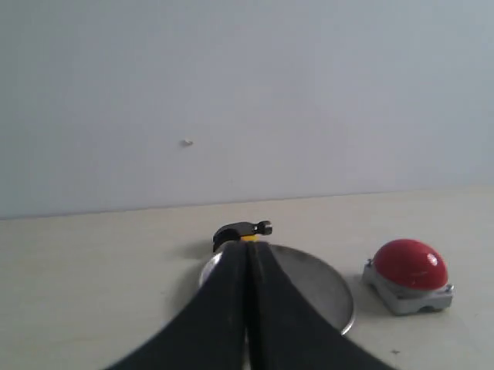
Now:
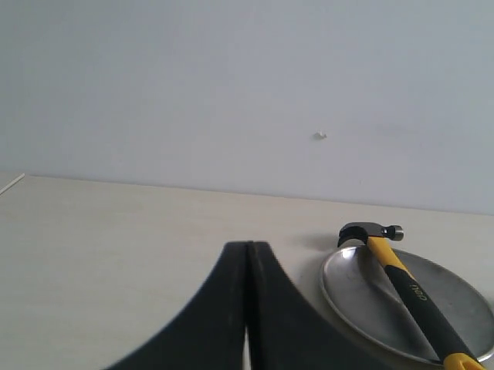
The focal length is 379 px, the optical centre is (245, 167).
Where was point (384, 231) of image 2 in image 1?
[255, 228]
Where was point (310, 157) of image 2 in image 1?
[180, 165]
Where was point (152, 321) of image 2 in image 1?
out of view
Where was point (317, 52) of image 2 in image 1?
[170, 59]
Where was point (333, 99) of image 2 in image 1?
[194, 106]
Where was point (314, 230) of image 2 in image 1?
[191, 238]
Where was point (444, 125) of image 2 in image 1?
[297, 121]
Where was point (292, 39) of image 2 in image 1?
[142, 48]
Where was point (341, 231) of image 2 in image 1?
[215, 237]
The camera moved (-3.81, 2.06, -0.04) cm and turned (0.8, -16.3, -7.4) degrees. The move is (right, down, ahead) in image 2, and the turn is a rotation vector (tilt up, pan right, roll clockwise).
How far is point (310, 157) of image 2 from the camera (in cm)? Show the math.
Same point in image 1: (180, 165)
Lens distortion: small
Corrected for the turn = (180, 165) rotated by (-0.8, 16.3, 7.4) degrees = (289, 169)
Parallax in x = 289 - 310 = -21 px
Pixels from centre = 289 - 245 = 44 px
Depth = (focal length * move right - pixels from centre * move ahead) / parallax = (379 * (-3.81) - 44 * (-0.04)) / (-21) = (-1443.99 - (-1.76)) / (-21) = -1442.23 / (-21) = 68.7 cm
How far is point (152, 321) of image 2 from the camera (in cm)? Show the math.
Same point in image 1: out of view, so can't triangulate
Estimated depth ≈ 39.6 cm
